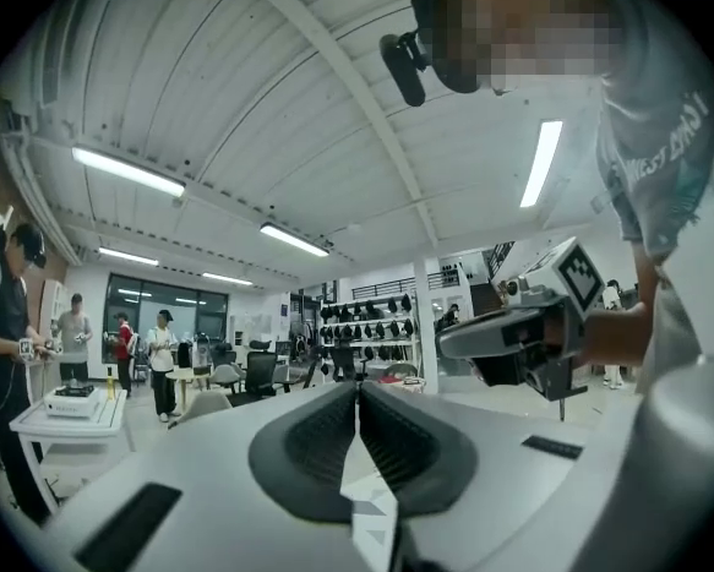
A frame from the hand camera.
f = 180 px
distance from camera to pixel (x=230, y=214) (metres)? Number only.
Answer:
1.92
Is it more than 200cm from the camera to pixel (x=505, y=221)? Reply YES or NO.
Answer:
YES.
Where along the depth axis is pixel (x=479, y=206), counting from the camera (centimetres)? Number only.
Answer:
240
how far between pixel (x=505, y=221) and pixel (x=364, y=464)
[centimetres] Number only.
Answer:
408
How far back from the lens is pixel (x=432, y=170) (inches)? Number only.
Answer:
72
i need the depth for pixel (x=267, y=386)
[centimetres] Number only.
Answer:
194
